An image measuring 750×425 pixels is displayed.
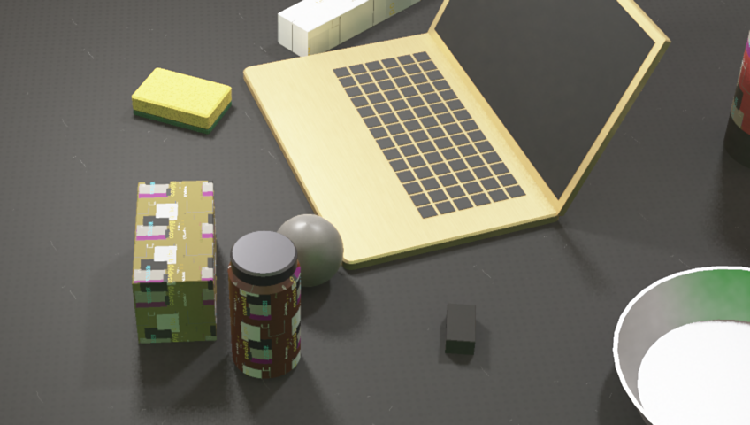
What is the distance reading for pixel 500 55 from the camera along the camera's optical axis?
1.520 m

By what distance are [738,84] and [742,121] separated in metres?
0.038

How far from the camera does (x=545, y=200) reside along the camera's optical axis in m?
1.423

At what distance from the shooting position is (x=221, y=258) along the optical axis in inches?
53.63

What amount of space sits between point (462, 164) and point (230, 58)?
317 mm

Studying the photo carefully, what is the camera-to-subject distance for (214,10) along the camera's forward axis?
5.529ft

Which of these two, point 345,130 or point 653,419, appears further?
point 345,130

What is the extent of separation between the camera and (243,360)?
1.235m

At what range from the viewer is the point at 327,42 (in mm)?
1622

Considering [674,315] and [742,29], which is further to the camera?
[742,29]

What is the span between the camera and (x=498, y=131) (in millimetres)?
1506

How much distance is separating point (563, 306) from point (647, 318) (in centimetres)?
8.3

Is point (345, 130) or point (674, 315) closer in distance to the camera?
point (674, 315)

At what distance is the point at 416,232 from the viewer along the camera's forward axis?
1.381 meters

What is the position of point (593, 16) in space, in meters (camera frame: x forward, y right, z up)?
(1.399, 0.213, 0.191)

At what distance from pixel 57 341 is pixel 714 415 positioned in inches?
22.69

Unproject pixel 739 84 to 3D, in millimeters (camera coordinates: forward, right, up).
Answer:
(1464, 372, 130)
